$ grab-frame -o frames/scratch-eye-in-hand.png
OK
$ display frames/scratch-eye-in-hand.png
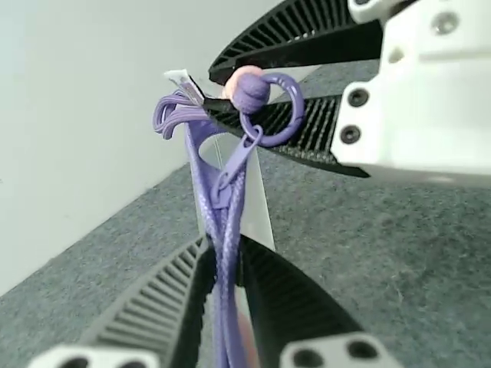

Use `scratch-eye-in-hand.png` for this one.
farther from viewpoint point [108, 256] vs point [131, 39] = point [131, 39]
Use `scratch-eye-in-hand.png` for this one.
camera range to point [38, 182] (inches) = 17.5
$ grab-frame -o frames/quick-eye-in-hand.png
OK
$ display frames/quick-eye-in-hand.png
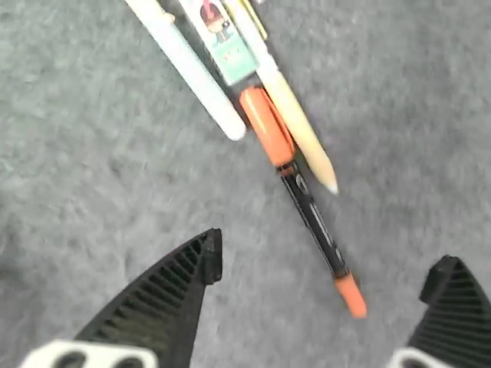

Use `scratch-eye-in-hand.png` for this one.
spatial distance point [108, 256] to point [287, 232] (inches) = 7.8
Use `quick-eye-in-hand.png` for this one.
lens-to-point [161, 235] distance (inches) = 7.6
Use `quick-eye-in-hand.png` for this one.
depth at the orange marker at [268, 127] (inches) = 7.1
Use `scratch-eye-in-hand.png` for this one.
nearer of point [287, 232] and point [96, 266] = point [287, 232]
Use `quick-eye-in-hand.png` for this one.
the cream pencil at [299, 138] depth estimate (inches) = 7.4
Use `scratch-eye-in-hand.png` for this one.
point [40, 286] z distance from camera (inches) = 14.7
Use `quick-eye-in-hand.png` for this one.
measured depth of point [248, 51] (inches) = 7.0
